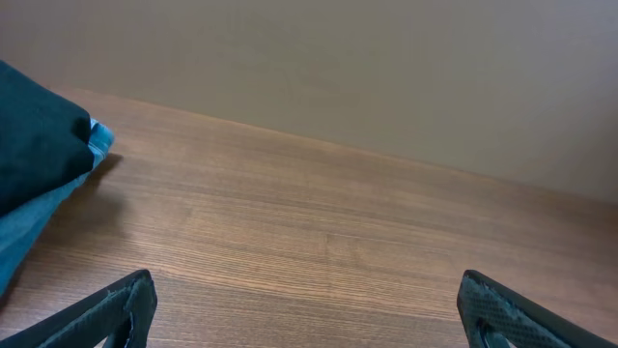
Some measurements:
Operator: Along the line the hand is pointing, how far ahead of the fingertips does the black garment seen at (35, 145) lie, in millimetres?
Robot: Roughly 148 millimetres
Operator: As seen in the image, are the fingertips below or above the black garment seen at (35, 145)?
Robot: Below
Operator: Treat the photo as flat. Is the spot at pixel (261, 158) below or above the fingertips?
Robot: Above
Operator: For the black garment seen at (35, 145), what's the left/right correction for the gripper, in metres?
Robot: Left by 0.206 metres
